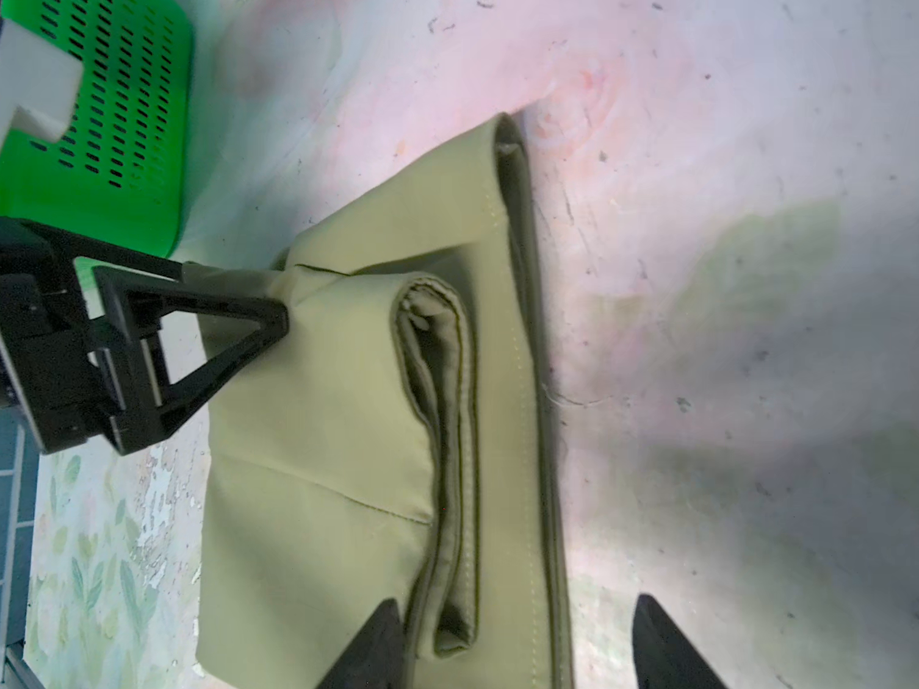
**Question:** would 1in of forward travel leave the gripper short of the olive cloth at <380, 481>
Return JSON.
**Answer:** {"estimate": true}

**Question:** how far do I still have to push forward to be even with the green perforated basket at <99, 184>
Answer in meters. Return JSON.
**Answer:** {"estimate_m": 0.240}

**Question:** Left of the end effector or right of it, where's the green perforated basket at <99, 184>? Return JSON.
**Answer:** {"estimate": "left"}

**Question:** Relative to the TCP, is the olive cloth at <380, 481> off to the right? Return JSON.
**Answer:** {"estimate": false}

